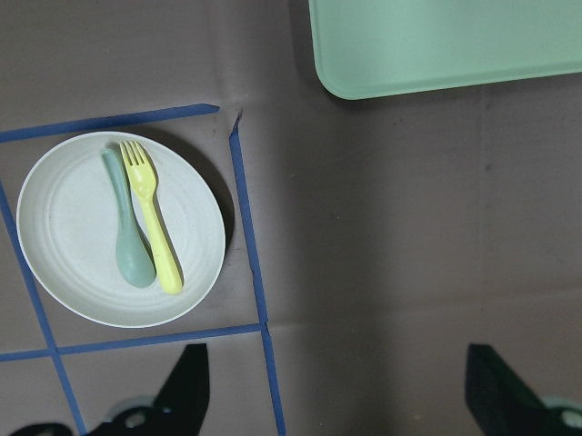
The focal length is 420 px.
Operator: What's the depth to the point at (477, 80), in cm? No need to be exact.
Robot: 38 cm
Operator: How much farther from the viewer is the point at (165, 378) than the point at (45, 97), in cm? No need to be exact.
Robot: 9 cm
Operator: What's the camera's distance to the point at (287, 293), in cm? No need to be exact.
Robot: 45 cm
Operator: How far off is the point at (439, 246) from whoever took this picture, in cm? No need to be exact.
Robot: 43 cm
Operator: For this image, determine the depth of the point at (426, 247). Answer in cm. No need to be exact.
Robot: 43 cm
